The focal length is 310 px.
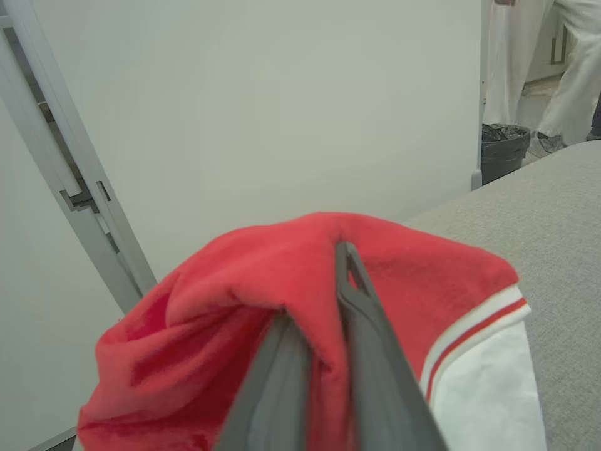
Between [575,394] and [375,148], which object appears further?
[375,148]

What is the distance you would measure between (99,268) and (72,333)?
5.06 inches

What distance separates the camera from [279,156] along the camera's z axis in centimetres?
63.7

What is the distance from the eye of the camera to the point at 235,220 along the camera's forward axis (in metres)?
0.633

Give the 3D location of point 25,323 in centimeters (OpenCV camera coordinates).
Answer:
(-45.6, 16.3, 52.2)

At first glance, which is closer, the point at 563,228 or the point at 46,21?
the point at 563,228

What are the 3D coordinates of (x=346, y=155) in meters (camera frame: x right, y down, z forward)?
(0.107, -0.162, 0.707)

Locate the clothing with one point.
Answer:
[201,300]

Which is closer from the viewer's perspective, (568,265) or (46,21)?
(568,265)

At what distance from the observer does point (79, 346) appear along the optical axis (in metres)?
0.570

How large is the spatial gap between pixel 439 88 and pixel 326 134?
357 mm

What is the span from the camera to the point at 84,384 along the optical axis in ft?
1.935

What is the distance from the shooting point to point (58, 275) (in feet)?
1.728

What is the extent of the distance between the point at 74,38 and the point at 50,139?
0.152 meters

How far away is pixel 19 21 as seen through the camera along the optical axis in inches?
16.53

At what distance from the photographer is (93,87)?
47.6cm

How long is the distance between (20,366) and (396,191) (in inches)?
33.52

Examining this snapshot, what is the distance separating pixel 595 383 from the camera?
18.6 cm
